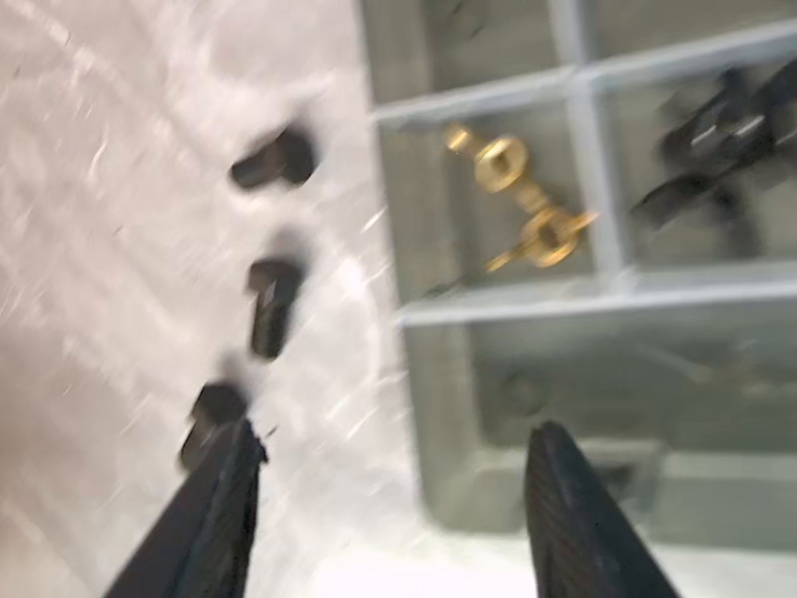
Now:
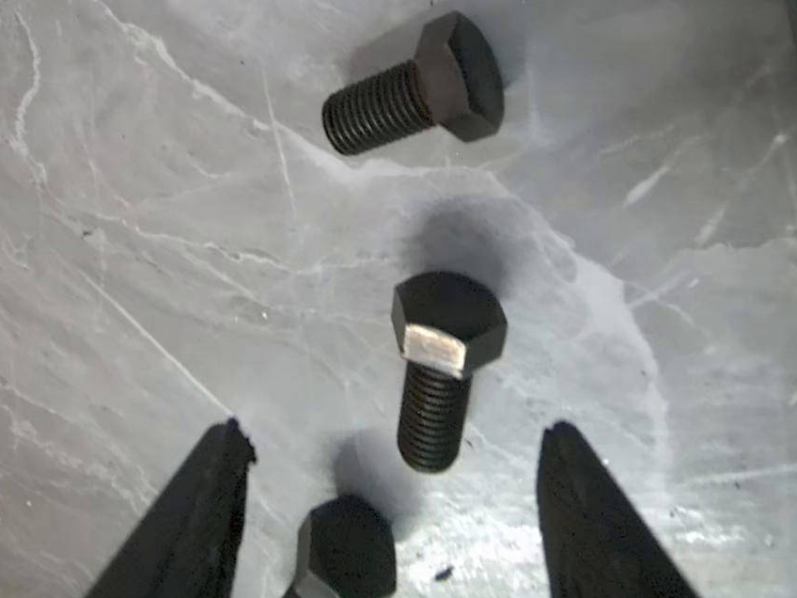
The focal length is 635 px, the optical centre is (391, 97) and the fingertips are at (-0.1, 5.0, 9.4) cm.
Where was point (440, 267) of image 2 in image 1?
[282, 257]
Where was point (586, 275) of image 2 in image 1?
[346, 264]
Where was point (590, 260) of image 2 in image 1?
[349, 256]
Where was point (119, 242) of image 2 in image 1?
[134, 235]
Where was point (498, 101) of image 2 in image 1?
[305, 169]
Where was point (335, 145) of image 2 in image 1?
[239, 189]
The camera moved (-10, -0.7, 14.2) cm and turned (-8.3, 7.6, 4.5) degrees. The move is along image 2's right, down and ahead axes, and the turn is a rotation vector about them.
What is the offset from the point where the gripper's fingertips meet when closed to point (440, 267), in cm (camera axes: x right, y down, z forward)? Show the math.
In image 1: (282, 257)
Lens distortion: small
Corrected for the turn = (282, 257) rotated by (8.3, -7.6, -4.5) degrees = (206, 177)
Shift in x = 206 - 440 = -234 px
Pixels from centre = 206 - 391 = -185 px
Depth = (focal length × move right - pixels from centre × move ahead) / shift = (635 × (-10) - (-185) × 14.2) / (-234) = (-6350 - (-2627)) / (-234) = -3723 / (-234) = 15.9 cm
Right of the camera ≈ 1.2 cm
Down from the camera ≈ 4.0 cm
Offset = (right, down, depth) - fingertips = (1.2, 4.0, 15.9) - (-0.1, 5.0, 9.4) = (1.3, -1.0, 6.5) cm
Between the fingers? no
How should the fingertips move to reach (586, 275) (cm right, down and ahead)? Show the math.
In image 1: (346, 264)
Lens distortion: small
Corrected for the turn = (346, 264) rotated by (8.3, -7.6, -4.5) degrees = (272, 177)
Shift in x = 272 - 586 = -314 px
Pixels from centre = 272 - 391 = -119 px
Depth = (focal length × move right - pixels from centre × move ahead) / shift = (635 × (-10) - (-119) × 14.2) / (-314) = (-6350 - (-1689.8)) / (-314) = -4660.2 / (-314) = 14.8 cm
Right of the camera ≈ 4.6 cm
Down from the camera ≈ 3.9 cm
Offset = (right, down, depth) - fingertips = (4.6, 3.9, 14.8) - (-0.1, 5.0, 9.4) = (4.7, -1.1, 5.4) cm
Between the fingers? no
